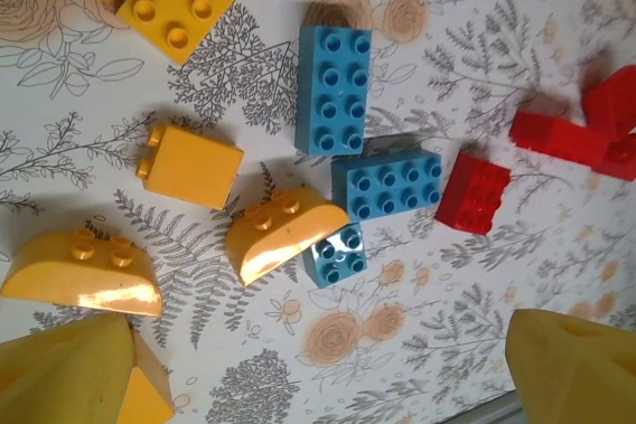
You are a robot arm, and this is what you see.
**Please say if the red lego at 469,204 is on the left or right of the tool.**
right

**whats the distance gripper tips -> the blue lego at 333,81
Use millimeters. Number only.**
144

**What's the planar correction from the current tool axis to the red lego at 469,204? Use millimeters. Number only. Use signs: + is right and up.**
[99, -68]

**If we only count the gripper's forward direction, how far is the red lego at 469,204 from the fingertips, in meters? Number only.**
0.172

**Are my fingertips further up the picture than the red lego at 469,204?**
no

